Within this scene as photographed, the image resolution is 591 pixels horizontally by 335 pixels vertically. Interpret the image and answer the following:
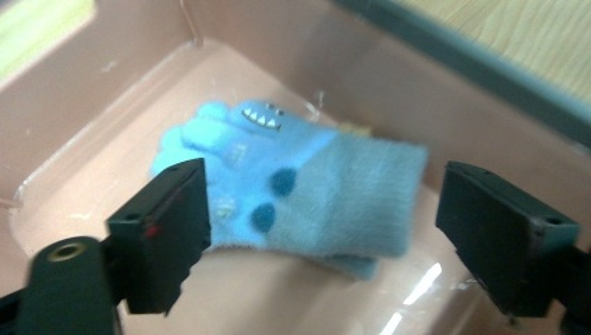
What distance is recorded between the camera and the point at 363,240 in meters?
0.12

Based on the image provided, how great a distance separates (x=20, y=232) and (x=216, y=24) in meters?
0.17

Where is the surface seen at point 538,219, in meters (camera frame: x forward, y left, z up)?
(0.062, -0.050, -0.011)

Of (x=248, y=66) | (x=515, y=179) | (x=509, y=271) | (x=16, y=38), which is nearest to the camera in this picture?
(x=509, y=271)

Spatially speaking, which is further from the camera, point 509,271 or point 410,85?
point 410,85

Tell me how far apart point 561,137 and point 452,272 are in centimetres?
8.3

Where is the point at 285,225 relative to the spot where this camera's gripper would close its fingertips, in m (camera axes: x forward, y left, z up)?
(0.024, 0.014, -0.019)

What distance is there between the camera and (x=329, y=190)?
139 mm

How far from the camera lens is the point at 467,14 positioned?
0.21 metres

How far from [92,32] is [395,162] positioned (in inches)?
6.80

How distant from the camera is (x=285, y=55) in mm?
170

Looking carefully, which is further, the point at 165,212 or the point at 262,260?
the point at 262,260

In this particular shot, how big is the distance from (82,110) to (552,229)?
22.4 cm

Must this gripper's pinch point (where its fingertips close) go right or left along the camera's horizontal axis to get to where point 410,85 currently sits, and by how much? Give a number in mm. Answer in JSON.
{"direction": "right", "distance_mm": 37}

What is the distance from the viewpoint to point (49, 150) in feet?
0.59

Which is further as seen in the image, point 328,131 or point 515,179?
point 328,131

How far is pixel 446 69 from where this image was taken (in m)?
0.10

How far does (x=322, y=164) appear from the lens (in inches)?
5.75

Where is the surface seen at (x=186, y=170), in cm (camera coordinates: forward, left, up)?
(8.9, 3.2, -0.1)

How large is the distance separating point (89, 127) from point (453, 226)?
20.9 centimetres

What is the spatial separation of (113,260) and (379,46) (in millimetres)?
113

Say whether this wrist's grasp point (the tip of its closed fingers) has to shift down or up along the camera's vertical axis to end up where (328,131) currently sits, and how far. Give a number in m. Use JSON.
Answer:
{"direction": "up", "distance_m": 0.026}

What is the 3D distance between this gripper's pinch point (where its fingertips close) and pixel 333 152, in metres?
0.04

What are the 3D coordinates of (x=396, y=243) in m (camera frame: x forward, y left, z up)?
(0.121, -0.040, -0.030)

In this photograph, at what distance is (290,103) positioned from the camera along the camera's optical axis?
0.620ft

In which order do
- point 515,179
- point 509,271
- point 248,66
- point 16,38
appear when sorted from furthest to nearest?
1. point 248,66
2. point 16,38
3. point 515,179
4. point 509,271

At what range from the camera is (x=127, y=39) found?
0.590 ft
